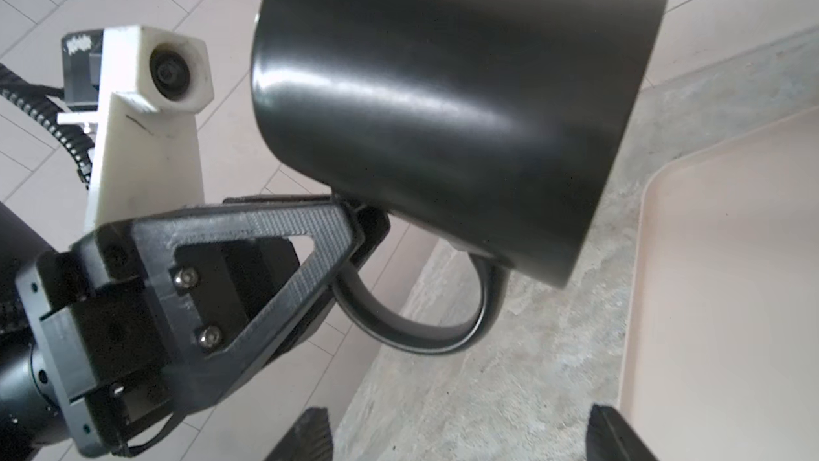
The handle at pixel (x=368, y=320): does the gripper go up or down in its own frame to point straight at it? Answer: down
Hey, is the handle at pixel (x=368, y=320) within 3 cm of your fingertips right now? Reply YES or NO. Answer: NO
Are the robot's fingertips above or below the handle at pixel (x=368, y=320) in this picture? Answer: below
